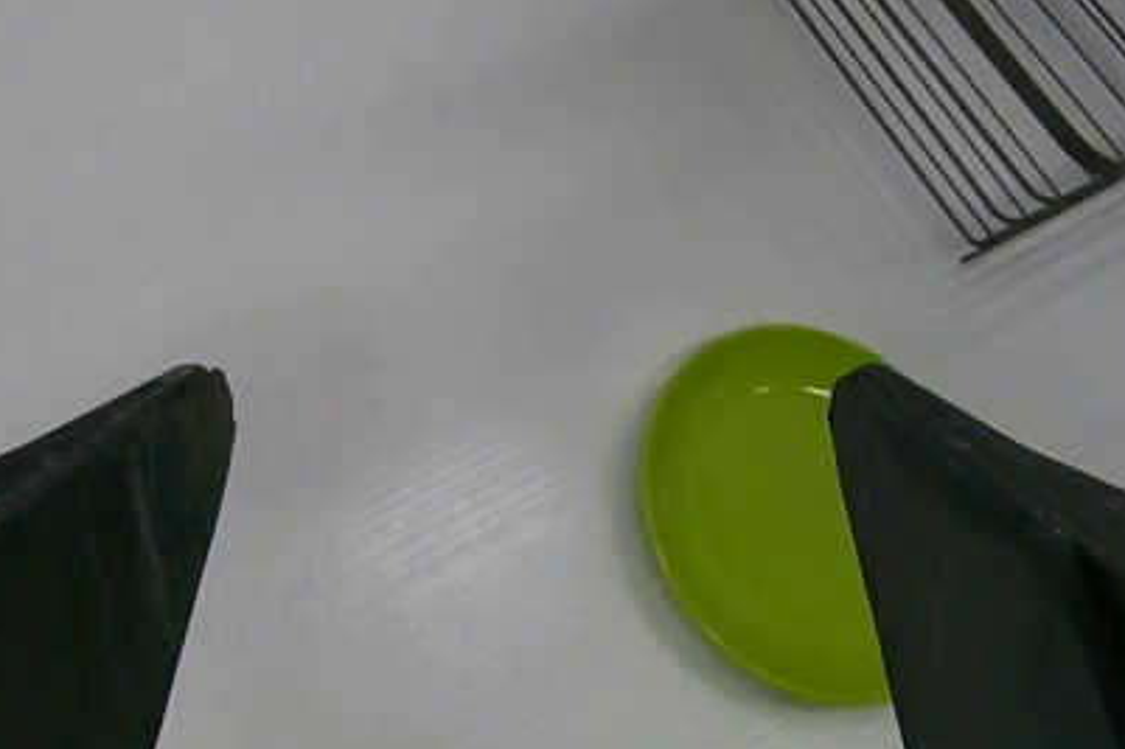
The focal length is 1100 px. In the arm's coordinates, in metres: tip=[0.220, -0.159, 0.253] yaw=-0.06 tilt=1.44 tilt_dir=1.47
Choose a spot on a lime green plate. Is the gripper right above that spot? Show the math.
Lime green plate: pixel (744, 506)
Going straight down, the gripper lands at: (332, 688)
Offset right in the picture ~ 0.151 m
Offset up in the picture ~ 0.075 m
Picture right, in the arm's axes = (cos(yaw), sin(yaw)) = (cos(-0.06), sin(-0.06)) = (0.998, -0.060)
Picture up, in the arm's axes = (-sin(yaw), cos(yaw)) = (0.060, 0.998)
Move = offset right * picture right + offset up * picture up = 0.151 * (0.998, -0.060) + 0.075 * (0.060, 0.998) = (0.155, 0.066) m
Goal = tip + move = (0.220, -0.159) + (0.155, 0.066) = (0.375, -0.093) m
Distance to move = sqrt(0.155**2 + 0.066**2) = 0.168 m
Lined up (within 0.02 m)? 0.168 >= 0.02, so no
